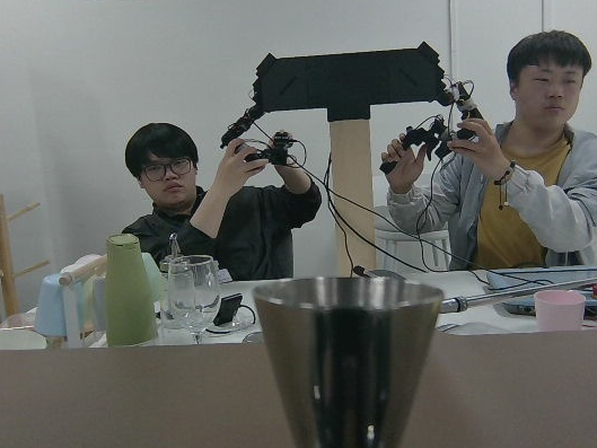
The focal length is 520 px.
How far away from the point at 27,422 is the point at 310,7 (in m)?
2.261

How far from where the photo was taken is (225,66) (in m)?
2.462

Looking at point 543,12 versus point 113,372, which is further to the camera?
point 543,12

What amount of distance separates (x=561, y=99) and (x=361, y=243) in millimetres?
629

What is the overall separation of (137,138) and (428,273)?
2.790 feet

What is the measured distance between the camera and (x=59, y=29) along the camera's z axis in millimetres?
2465

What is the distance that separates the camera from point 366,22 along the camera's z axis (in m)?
2.404

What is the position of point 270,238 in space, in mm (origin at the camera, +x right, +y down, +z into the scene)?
(-83, 43, 1550)

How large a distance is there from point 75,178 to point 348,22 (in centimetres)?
150.6

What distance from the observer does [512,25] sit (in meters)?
2.372

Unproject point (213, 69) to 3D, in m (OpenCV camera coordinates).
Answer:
(-0.399, -0.730, 2.467)

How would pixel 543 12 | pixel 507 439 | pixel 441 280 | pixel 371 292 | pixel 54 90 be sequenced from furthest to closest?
pixel 54 90
pixel 543 12
pixel 441 280
pixel 507 439
pixel 371 292

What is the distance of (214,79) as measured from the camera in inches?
97.39

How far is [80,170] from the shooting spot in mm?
2555

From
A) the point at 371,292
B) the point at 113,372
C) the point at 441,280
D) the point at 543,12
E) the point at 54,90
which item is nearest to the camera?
the point at 371,292

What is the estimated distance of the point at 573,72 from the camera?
1.286 m

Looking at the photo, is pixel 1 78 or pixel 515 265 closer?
pixel 515 265

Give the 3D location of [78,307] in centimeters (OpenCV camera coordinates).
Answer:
(-34.2, 13.0, 82.1)

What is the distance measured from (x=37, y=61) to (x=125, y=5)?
1.652 feet

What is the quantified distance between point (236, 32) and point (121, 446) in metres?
2.259

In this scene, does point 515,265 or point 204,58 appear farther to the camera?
point 204,58

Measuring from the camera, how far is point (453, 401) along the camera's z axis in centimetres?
49.9

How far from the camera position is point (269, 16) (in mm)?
2421
